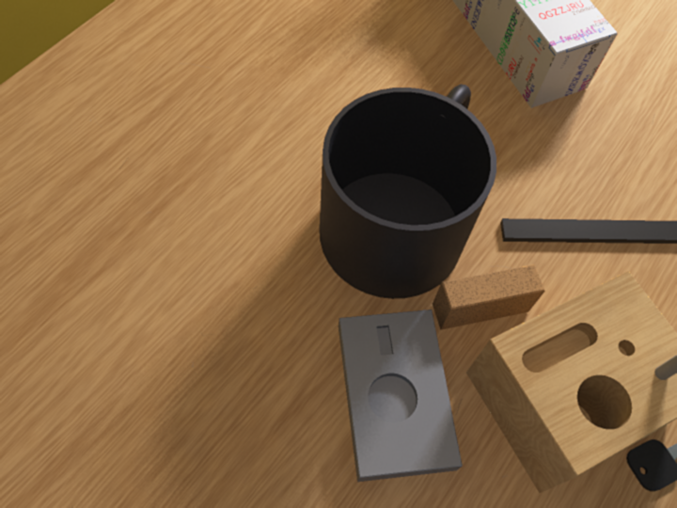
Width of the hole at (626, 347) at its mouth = 0.8 cm
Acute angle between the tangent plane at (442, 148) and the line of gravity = 0°
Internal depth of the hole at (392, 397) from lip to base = 0.6 cm
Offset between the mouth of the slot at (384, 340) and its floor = 0.4 cm
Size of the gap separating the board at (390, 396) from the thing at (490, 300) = 0.5 cm
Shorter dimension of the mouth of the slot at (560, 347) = 1.2 cm
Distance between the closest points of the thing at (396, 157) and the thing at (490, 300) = 0.8 cm
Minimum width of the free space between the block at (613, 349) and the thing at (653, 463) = 0.4 cm
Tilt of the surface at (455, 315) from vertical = 0°
